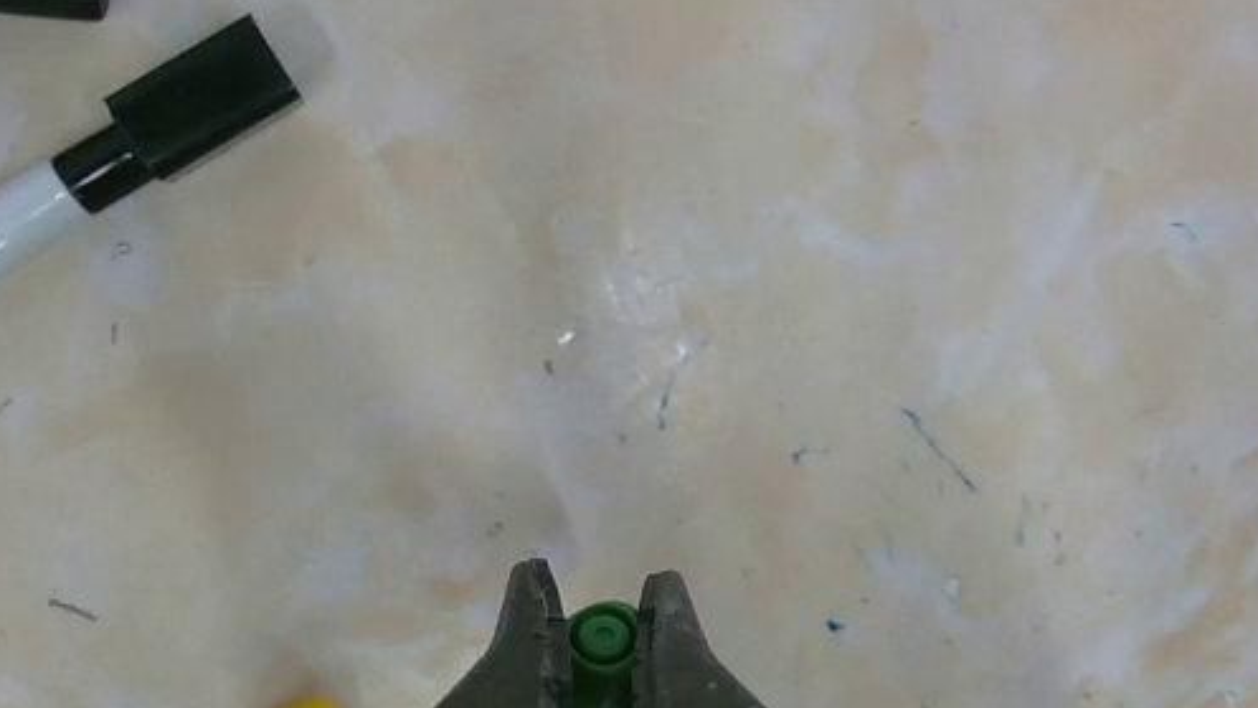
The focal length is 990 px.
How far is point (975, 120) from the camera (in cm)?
17.6
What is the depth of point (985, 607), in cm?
20.0
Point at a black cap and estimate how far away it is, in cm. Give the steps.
Pixel: (226, 85)
Opposite edges: (66, 182), (275, 57)
Size in the image = sqrt((275 - 66)**2 + (182 - 57)**2) = 244 px
Real size ~ 3.3 cm
Distance = focal length * real size / size in the image = 990 * 3.3 / 244 = 13.4 cm
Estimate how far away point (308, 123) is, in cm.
14.8
